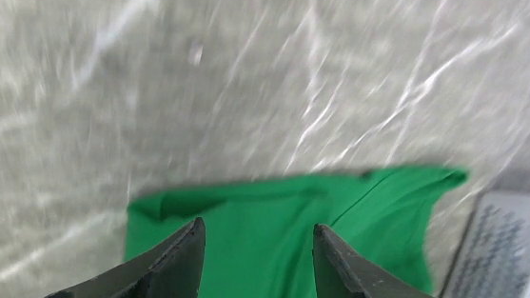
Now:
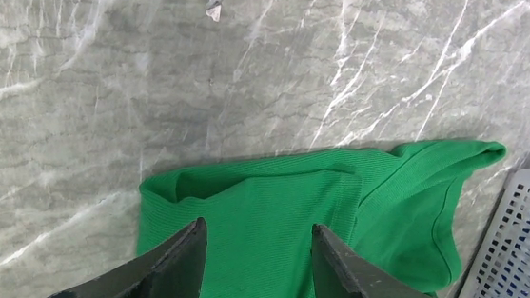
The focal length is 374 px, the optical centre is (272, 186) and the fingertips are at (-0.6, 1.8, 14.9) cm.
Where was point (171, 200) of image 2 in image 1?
[156, 219]
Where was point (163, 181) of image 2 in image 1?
[148, 202]
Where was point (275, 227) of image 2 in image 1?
[253, 245]
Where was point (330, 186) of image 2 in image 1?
[304, 207]
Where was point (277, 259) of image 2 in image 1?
[255, 276]
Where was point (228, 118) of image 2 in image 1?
[209, 147]
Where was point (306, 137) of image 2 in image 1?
[281, 163]
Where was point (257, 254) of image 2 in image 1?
[235, 270]
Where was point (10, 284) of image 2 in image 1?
[5, 297]
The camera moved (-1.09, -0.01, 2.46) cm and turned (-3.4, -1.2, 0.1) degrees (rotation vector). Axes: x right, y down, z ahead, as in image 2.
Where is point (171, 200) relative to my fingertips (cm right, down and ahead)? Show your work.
In image 1: (156, 219)
Lens distortion: small
Corrected for the turn = (156, 219) rotated by (3.4, 1.2, -0.1) degrees = (165, 197)
Parallax in x = 165 - 171 = -6 px, too small to triangulate
Depth by eye ~ 20.8 cm
Right of the camera = (x - centre x) * depth / focal length = (171 - 272) * 20.8 / 374 = -5.6 cm
Down from the camera = (y - centre y) * depth / focal length = (200 - 186) * 20.8 / 374 = 0.8 cm
From the fingertips = (right, down, depth) - fingertips = (-5.6, 0.8, 20.8) - (-0.6, 1.8, 14.9) = (-5.0, -1.0, 5.9) cm
Between the fingers? no
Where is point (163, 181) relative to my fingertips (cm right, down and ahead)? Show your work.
In image 1: (148, 202)
Lens distortion: small
Corrected for the turn = (148, 202) rotated by (3.4, 1.2, -0.1) degrees = (157, 180)
Parallax in x = 157 - 163 = -6 px, too small to triangulate
Depth by eye ~ 20.8 cm
Right of the camera = (x - centre x) * depth / focal length = (163 - 272) * 20.8 / 374 = -6.1 cm
Down from the camera = (y - centre y) * depth / focal length = (181 - 186) * 20.8 / 374 = -0.3 cm
From the fingertips = (right, down, depth) - fingertips = (-6.1, -0.3, 20.8) - (-0.6, 1.8, 14.9) = (-5.5, -2.1, 5.9) cm
Between the fingers? no
